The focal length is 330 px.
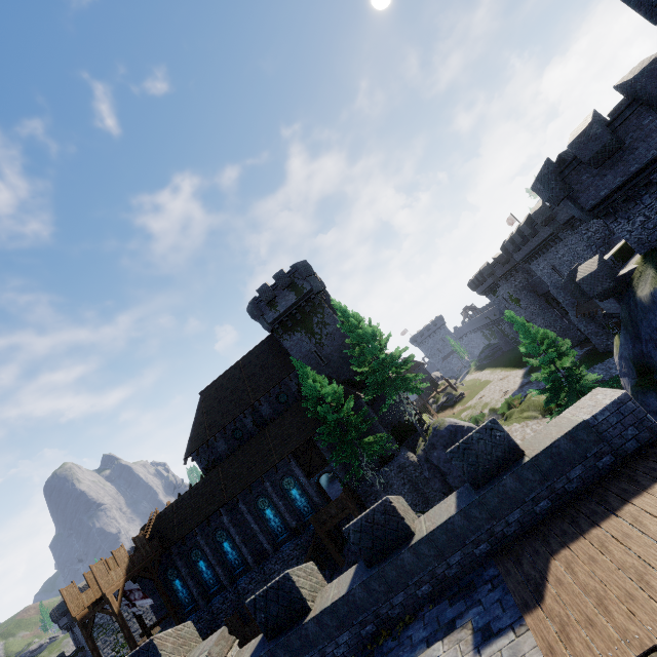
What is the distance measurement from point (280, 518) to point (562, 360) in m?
26.5

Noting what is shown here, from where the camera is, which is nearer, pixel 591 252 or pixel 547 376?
pixel 547 376

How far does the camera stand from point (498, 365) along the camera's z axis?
69250 millimetres

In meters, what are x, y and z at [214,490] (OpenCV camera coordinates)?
(-10.69, 15.10, 30.69)

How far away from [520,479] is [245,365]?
3248cm

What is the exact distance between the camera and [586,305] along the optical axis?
120 ft

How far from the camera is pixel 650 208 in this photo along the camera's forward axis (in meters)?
16.0

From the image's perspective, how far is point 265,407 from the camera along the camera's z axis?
108 feet

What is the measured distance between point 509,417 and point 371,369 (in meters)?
17.8

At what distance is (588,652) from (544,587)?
4.01 feet

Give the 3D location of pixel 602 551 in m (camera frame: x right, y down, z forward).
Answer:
(4.27, 3.49, 5.13)

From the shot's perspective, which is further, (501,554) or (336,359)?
(336,359)

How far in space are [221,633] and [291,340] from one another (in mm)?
25996

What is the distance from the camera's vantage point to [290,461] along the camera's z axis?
93.4ft

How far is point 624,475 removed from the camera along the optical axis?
616cm

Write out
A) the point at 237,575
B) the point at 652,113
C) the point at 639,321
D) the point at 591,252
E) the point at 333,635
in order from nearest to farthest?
the point at 333,635
the point at 652,113
the point at 639,321
the point at 237,575
the point at 591,252

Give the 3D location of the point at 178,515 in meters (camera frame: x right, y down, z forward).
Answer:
(-14.30, 17.81, 31.23)

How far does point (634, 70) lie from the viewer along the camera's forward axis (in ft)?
46.2

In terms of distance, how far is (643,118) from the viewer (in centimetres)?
1438

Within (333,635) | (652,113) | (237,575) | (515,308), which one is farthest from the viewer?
(515,308)

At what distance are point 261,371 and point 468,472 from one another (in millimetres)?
29432

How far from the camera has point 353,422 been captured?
968 inches

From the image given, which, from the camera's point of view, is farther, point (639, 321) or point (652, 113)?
point (639, 321)
